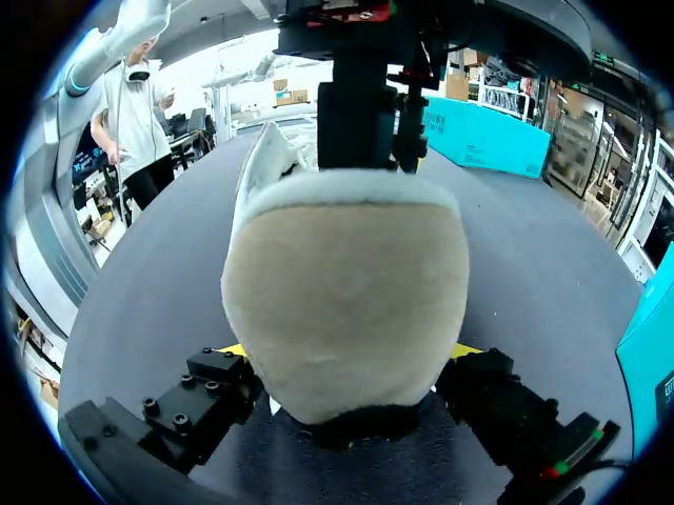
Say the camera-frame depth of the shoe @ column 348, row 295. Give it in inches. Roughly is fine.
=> about 2 inches
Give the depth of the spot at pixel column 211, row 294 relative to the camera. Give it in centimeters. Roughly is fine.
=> about 16 centimeters
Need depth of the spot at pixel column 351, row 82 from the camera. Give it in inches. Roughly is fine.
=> about 3 inches
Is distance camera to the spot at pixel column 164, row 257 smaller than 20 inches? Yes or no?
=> yes
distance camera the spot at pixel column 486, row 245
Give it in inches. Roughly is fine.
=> about 8 inches
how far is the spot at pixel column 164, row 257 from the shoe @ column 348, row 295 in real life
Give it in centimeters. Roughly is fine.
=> about 26 centimeters
